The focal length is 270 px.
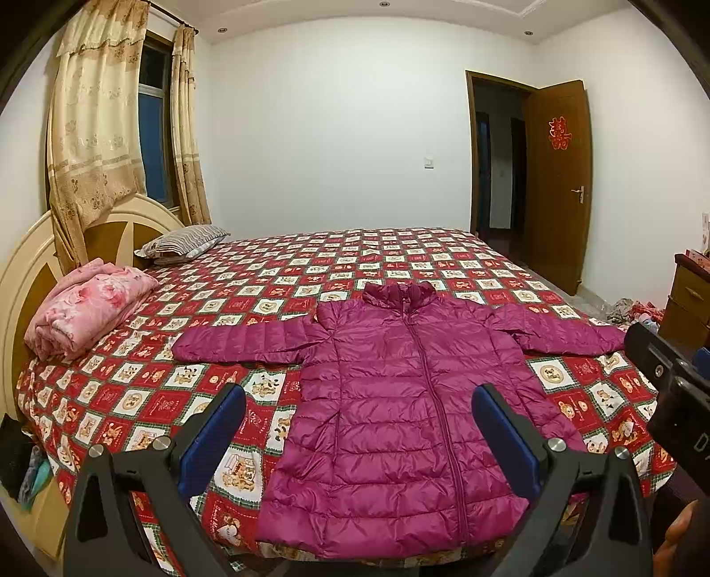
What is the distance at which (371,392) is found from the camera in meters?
0.42

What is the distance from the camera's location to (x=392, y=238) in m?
1.42

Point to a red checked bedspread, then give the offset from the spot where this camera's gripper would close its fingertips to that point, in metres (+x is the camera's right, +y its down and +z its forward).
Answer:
[134, 399], offset (-0.447, 0.151, 0.255)

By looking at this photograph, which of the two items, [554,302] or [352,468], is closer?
[352,468]

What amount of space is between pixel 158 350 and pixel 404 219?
7.527 ft

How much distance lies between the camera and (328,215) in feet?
7.80

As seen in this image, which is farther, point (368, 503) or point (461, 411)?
point (461, 411)

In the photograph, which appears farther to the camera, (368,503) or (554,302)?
(554,302)

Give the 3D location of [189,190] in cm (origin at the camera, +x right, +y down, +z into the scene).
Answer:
(-127.3, -87.4, 164.9)

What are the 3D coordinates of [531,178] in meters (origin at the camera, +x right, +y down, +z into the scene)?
(1.897, -1.396, 2.313)

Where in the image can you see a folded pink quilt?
[84,305]

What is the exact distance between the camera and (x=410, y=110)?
1973mm

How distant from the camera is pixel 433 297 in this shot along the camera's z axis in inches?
27.47

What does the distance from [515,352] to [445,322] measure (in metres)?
0.18

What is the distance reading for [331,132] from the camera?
2045 mm

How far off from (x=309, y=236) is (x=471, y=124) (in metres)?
1.95

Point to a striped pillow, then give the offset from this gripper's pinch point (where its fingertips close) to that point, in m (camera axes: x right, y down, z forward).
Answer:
[182, 239], offset (-1.002, -0.416, 1.163)

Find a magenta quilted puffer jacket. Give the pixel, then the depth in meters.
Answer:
(398, 399), 0.402 meters

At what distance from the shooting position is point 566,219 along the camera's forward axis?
6.260ft

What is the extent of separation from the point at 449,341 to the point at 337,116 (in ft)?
7.49

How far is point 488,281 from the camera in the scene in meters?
0.82
